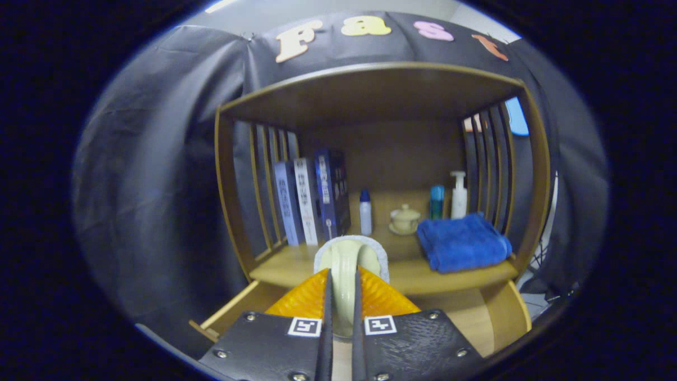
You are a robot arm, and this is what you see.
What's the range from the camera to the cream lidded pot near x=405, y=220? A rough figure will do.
0.44m
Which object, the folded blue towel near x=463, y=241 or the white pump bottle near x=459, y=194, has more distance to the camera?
the white pump bottle
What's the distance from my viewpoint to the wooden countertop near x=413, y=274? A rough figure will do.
0.28m
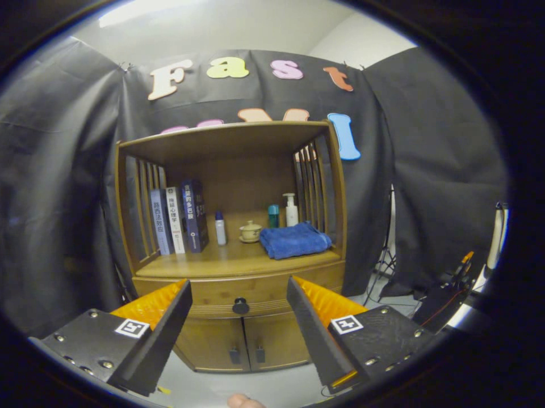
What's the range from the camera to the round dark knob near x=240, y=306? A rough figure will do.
0.33m
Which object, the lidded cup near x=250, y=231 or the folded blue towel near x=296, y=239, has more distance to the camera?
the lidded cup
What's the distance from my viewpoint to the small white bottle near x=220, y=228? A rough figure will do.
0.63m
